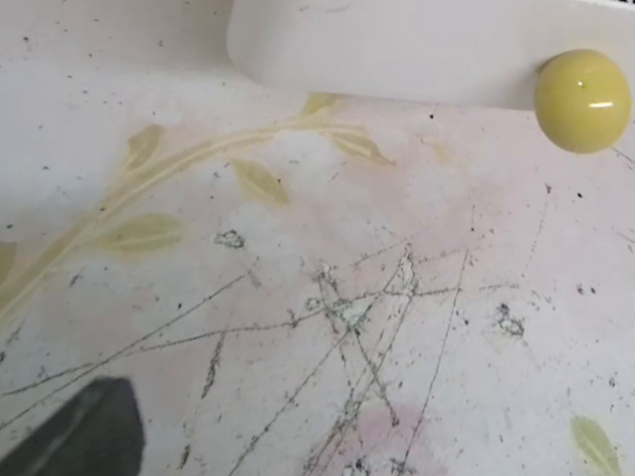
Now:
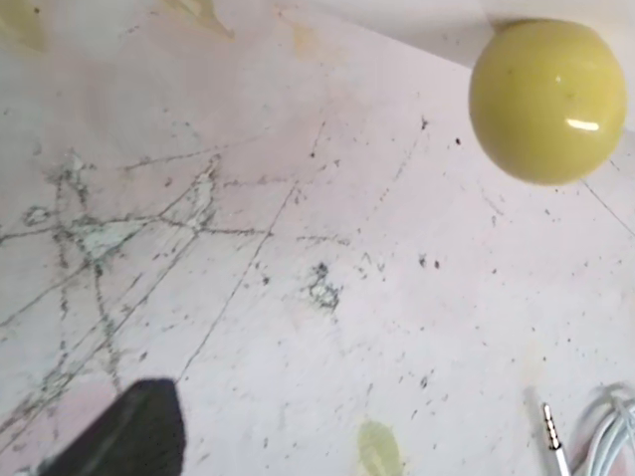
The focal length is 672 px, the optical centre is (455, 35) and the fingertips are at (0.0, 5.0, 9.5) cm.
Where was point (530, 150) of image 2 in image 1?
[574, 132]
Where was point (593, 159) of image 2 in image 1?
[618, 126]
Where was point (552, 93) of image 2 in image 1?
[575, 91]
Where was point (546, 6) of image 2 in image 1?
[563, 46]
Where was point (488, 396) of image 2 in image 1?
out of view
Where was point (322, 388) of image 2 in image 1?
[531, 395]
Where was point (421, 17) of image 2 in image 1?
[496, 83]
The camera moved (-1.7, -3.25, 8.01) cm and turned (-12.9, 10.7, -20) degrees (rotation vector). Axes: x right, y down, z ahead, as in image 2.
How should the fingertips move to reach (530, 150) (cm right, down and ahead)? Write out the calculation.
Match in image 1: (574, 132)
Lens distortion: small
Corrected for the turn = (574, 132) rotated by (12.9, -10.7, 20) degrees = (435, -5)
Shift in y = -5 - 150 = -155 px
Pixels from centre = -5 - 35 = -40 px
Depth = (focal length * move down - pixels from centre * move ahead) / shift = (672 * (-3.25) - (-40) * 8.01) / (-155) = (-2184 - (-320.4)) / (-155) = -1863.6 / (-155) = 12.0 cm
Right of the camera ≈ 1.3 cm
Down from the camera ≈ 1.9 cm
Offset = (right, down, depth) - fingertips = (1.3, 1.9, 12.0) - (0.0, 5.0, 9.5) = (1.3, -3.1, 2.5) cm
Between the fingers? no
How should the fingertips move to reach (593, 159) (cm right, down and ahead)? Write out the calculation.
Match in image 1: (618, 126)
Lens distortion: small
Corrected for the turn = (618, 126) rotated by (12.9, -10.7, 20) degrees = (477, 3)
Shift in y = 3 - 159 = -156 px
Pixels from centre = 3 - 35 = -32 px
Depth = (focal length * move down - pixels from centre * move ahead) / shift = (672 * (-3.25) - (-32) * 8.01) / (-156) = (-2184 - (-256.32)) / (-156) = -1927.68 / (-156) = 12.4 cm
Right of the camera ≈ 2.5 cm
Down from the camera ≈ 2.1 cm
Offset = (right, down, depth) - fingertips = (2.5, 2.1, 12.4) - (0.0, 5.0, 9.5) = (2.5, -2.9, 2.9) cm
Between the fingers? no
